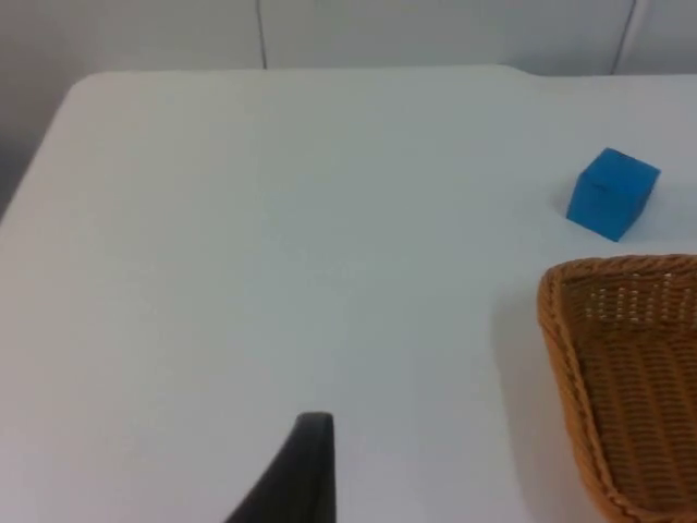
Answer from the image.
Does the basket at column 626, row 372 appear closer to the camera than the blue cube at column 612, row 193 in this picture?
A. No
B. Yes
B. Yes
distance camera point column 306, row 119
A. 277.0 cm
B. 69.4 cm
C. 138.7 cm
B. 69.4 cm
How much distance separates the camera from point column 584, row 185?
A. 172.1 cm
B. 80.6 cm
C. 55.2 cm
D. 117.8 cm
C. 55.2 cm
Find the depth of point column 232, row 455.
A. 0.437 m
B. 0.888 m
A. 0.437 m
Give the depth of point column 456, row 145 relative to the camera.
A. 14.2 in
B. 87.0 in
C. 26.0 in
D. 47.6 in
C. 26.0 in
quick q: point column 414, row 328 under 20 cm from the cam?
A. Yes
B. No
B. No
